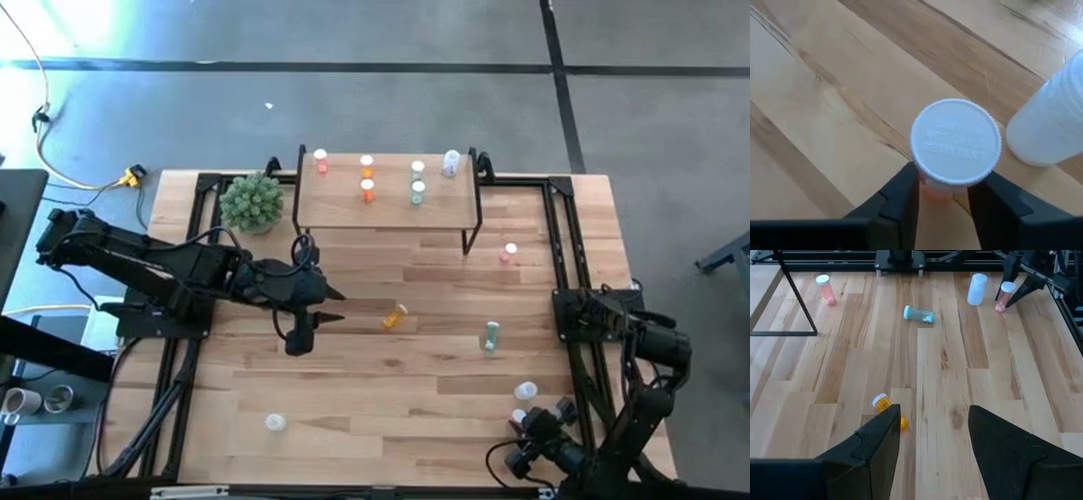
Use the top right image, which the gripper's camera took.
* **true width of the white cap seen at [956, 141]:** 2.7 cm
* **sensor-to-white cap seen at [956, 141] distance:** 6.7 cm
